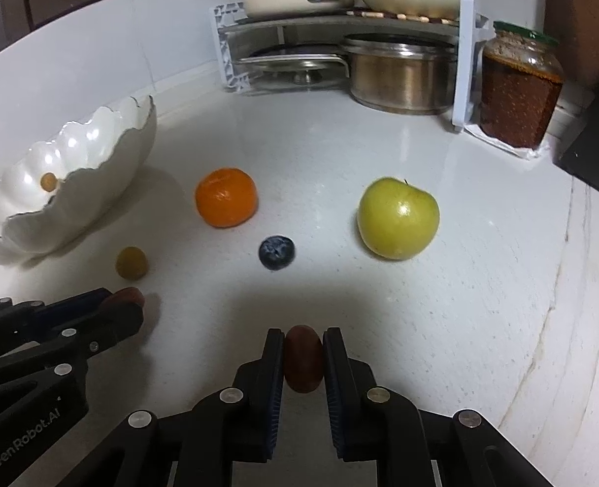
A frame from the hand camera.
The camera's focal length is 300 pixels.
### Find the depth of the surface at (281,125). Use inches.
13.6

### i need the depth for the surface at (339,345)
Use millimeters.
103

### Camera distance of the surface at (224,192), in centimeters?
19.8

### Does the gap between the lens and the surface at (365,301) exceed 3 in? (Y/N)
Y

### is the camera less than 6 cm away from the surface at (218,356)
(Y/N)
N

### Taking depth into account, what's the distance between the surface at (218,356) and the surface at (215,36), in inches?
19.1

